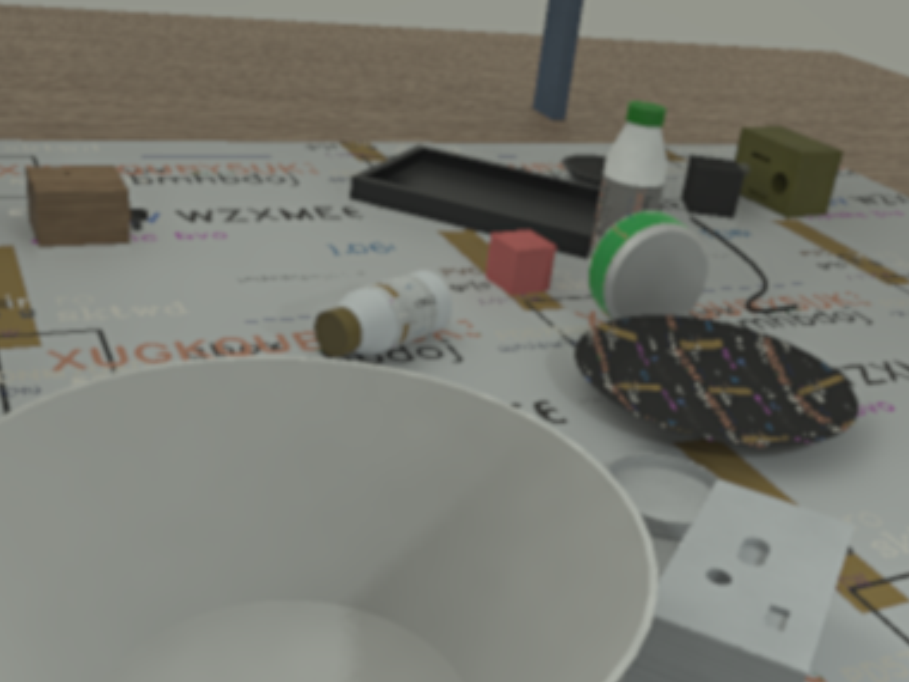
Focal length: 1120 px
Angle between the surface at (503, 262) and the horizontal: 90 deg
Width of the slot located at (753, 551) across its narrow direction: 1.2cm
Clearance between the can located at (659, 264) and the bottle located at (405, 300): 11.1cm
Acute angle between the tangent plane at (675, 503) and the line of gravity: 90 deg
